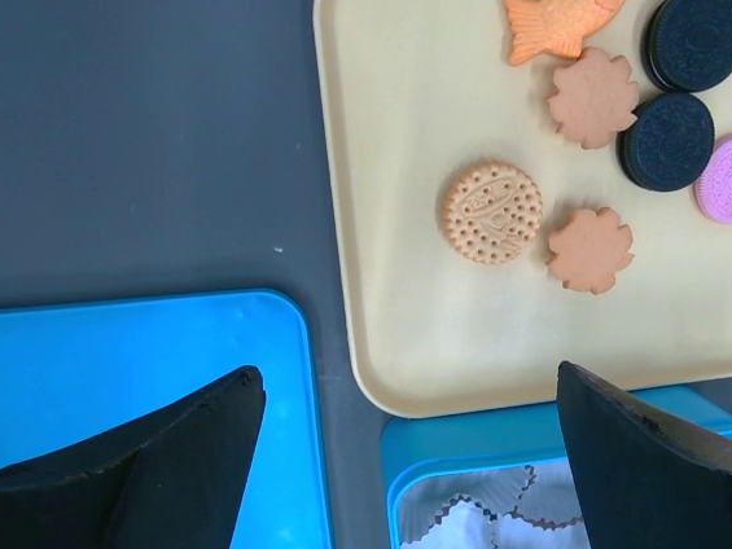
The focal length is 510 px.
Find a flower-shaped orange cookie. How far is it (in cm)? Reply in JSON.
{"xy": [595, 102], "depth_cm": 23.2}
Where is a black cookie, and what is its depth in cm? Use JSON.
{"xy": [666, 148], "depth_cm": 24.2}
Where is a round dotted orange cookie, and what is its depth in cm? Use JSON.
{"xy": [491, 212], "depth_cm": 24.1}
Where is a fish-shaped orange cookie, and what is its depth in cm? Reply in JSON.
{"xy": [555, 26], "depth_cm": 22.2}
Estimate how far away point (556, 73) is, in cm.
22.7
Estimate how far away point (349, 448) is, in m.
0.277
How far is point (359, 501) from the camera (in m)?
0.286
